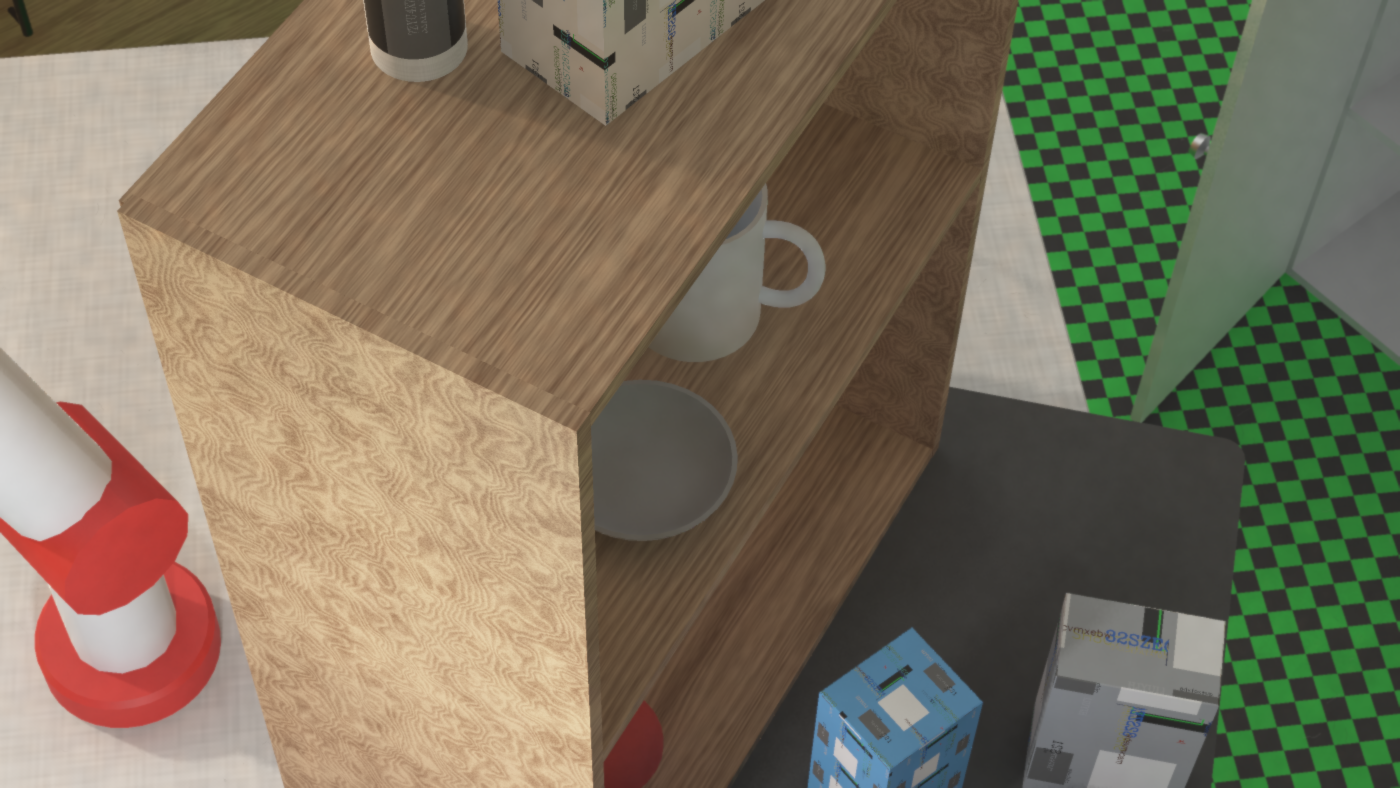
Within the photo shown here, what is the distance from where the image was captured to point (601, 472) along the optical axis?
1.333m

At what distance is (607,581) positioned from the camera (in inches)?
51.02

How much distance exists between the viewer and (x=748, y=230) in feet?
4.279

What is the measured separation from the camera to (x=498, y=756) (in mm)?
1281

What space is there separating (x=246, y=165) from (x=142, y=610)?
1.875 feet

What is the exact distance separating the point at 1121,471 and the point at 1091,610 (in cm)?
27.8

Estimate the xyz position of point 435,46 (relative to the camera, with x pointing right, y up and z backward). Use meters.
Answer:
(-0.121, 0.159, -1.068)

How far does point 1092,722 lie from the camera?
4.882 feet

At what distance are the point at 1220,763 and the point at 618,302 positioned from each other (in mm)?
1705

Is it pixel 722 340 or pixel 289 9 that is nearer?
pixel 722 340

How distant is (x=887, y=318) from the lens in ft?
4.626

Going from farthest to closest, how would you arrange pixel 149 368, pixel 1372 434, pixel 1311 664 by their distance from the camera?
pixel 1372 434 → pixel 1311 664 → pixel 149 368

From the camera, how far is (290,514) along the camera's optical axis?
1.183 m

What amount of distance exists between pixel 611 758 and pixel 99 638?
34.9 centimetres

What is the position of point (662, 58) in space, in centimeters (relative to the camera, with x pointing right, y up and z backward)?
(-1.7, 15.4, -107.3)

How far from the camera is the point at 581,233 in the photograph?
1034 mm

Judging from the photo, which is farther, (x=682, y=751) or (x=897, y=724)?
(x=682, y=751)
